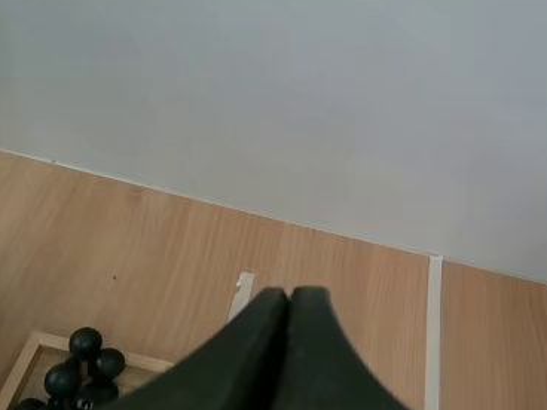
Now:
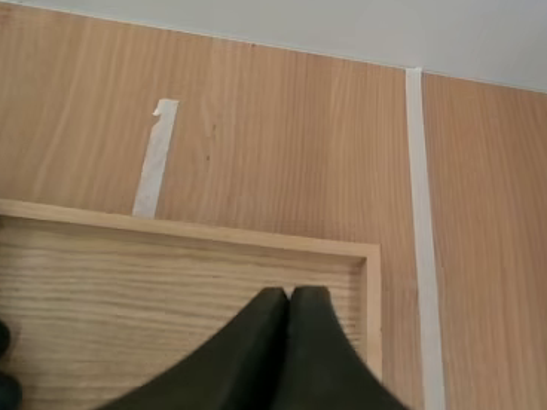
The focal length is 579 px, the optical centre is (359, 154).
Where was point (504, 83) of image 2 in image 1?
[509, 273]
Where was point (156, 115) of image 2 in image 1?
[238, 285]
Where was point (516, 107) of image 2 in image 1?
[517, 295]
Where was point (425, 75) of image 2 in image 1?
[446, 262]
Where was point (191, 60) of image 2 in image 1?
[266, 240]
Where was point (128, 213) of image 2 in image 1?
hidden
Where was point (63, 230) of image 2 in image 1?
hidden
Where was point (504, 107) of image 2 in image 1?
[507, 294]
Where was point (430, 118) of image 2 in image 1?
[445, 301]
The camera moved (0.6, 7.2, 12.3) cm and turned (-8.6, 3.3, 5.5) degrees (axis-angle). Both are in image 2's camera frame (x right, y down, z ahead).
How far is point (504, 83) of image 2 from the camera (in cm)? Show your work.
Same point in image 1: (509, 273)
Lens distortion: small
Corrected for the turn = (509, 273) rotated by (8.6, -3.3, -5.5) degrees = (478, 171)
Shift in y = 171 - 83 = 88 px
Pixels from centre = 171 - 154 = 17 px
Depth = (focal length × move down - pixels from centre × move ahead) / shift = (579 × 7.2 - 17 × 12.3) / 88 = (4168.8 - 209.1) / 88 = 3959.7 / 88 = 45.0 cm
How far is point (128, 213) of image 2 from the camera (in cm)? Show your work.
Same point in image 1: hidden, so can't triangulate
Estimated depth ≈ 31.8 cm
